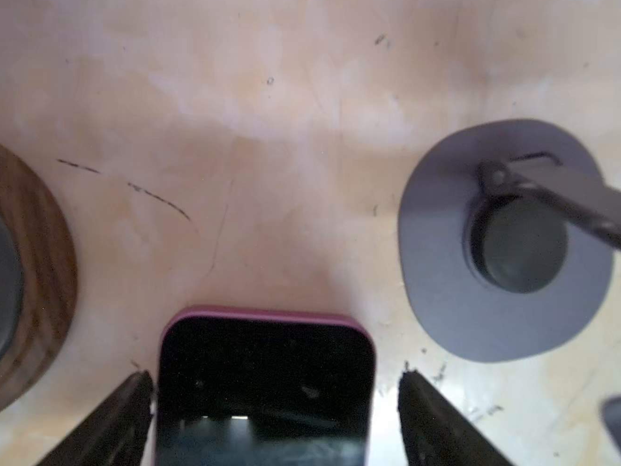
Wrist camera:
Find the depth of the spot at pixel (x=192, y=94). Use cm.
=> approx. 10 centimetres
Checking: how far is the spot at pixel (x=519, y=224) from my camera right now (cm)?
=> approx. 12 centimetres
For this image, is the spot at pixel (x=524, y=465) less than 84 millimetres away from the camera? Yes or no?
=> no
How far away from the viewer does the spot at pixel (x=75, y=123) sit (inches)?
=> approx. 4 inches
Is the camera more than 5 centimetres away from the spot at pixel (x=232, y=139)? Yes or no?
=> yes
